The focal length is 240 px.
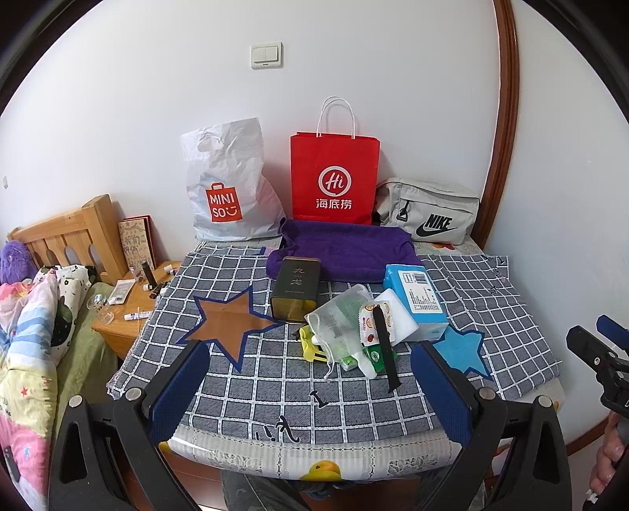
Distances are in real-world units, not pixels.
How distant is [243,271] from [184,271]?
0.150 meters

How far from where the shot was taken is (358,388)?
332mm

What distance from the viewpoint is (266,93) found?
1.763ft

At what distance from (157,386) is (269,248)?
0.562 metres

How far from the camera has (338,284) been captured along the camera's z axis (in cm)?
51.8

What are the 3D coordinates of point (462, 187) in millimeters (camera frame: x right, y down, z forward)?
(532, -300, 689)

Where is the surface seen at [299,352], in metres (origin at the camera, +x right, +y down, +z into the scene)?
(-0.018, 0.130, 0.383)

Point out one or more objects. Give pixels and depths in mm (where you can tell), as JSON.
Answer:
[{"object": "wooden headboard", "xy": [75, 236]}, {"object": "cluttered nightstand", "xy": [130, 315], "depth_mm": 610}, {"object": "checked cloth", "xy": [354, 394], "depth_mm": 326}]

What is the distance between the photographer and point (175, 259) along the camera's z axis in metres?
0.875

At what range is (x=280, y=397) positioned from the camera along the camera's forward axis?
1.046 ft

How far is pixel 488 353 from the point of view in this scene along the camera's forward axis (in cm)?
35.7

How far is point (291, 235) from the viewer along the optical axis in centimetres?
63.6

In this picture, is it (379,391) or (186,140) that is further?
(186,140)

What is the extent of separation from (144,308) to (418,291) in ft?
2.566

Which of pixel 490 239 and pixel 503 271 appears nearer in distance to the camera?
pixel 503 271

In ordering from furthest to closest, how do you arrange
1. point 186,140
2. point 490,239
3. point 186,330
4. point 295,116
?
1. point 490,239
2. point 295,116
3. point 186,140
4. point 186,330

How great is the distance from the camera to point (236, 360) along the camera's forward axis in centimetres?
36.3

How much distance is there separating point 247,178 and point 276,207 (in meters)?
0.133
